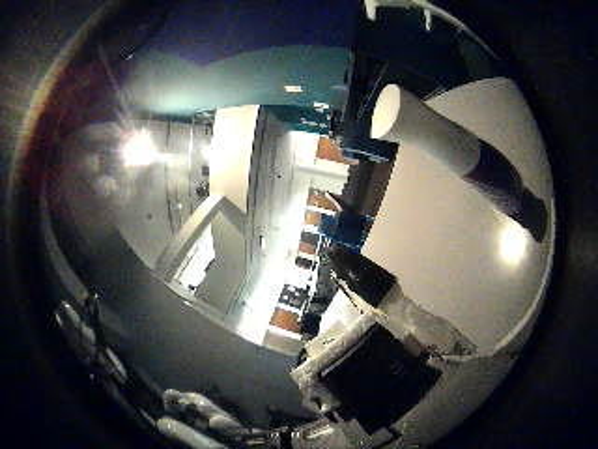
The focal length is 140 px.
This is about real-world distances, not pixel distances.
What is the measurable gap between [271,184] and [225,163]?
5.706 ft

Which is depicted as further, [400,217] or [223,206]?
[223,206]

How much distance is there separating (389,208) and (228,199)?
412.5 centimetres

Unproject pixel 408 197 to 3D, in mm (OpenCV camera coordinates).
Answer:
(379, -82, 410)

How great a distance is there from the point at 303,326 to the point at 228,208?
3582 mm

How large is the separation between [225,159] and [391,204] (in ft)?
14.039

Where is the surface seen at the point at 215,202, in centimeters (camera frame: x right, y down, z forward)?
(-232.2, -50.5, 362.1)

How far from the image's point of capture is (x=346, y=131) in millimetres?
2034

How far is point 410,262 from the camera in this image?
12.74 inches

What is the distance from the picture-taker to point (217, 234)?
13.885 ft

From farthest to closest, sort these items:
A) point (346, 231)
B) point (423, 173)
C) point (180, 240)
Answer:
point (180, 240) → point (346, 231) → point (423, 173)

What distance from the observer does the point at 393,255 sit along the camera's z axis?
1.414ft

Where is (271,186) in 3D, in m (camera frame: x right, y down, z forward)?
(-0.940, -1.231, 4.884)

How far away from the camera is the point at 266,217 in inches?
198.89

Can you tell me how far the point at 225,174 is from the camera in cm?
369.1

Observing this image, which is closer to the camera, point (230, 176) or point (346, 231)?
point (346, 231)

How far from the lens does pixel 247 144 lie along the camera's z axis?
3355mm

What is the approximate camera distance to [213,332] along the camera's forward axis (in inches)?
62.68

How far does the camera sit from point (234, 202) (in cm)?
384.0

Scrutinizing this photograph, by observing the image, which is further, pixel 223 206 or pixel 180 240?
pixel 223 206

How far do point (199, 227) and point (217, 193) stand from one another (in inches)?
50.45

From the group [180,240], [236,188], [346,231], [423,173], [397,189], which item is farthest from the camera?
[236,188]

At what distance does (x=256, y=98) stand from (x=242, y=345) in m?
4.706
